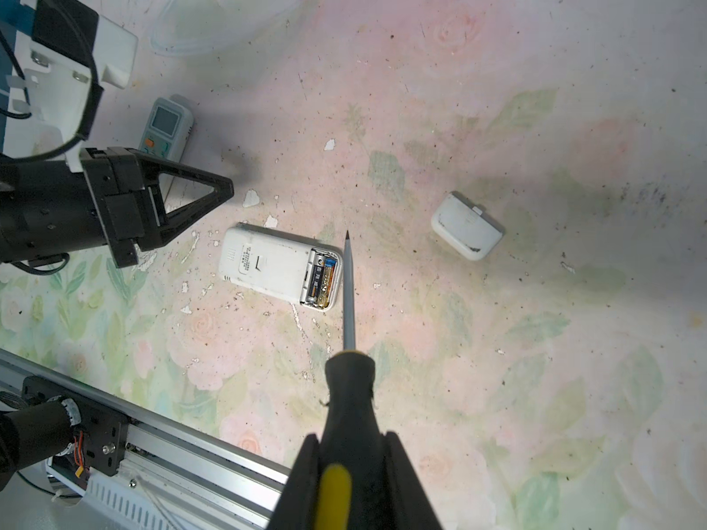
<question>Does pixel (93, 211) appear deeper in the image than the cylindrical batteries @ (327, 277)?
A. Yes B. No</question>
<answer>B.</answer>
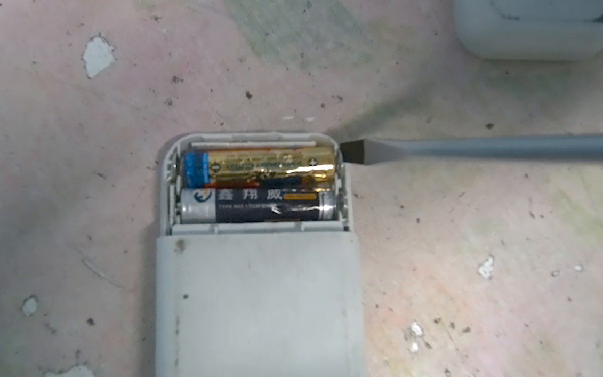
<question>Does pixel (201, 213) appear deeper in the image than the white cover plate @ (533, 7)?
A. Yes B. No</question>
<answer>B.</answer>
